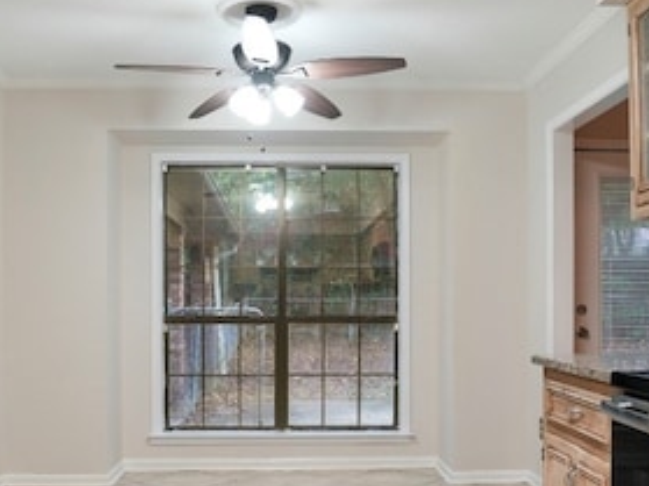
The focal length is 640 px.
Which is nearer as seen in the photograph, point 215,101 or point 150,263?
point 215,101

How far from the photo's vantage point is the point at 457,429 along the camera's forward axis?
402 cm

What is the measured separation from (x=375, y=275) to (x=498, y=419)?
131cm

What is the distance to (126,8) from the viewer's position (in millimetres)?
3183

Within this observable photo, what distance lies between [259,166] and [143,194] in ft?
2.72

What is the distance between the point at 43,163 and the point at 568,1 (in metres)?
3.14

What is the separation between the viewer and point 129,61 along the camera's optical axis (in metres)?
3.81

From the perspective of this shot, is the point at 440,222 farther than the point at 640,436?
Yes

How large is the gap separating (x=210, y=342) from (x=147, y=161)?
1339mm

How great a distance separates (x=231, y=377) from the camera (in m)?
4.51

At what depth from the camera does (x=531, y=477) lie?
3.96m

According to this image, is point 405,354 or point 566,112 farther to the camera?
point 405,354

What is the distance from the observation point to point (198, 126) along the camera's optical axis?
4.16m

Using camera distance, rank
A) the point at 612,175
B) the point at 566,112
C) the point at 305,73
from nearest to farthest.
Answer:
the point at 305,73, the point at 566,112, the point at 612,175

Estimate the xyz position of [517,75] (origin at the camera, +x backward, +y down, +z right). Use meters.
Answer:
(-4.11, -1.01, 1.19)

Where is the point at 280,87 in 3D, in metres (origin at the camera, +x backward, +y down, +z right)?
(-3.14, -0.72, -0.22)

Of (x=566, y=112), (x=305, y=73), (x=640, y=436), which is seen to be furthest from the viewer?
(x=566, y=112)

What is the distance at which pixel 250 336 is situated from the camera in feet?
14.9

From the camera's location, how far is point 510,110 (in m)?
4.27

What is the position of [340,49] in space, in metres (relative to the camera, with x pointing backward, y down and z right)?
(-3.73, -1.06, 0.09)

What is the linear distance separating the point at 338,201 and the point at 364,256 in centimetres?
44

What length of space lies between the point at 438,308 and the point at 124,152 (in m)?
2.43

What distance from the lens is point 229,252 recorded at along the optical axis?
457 cm
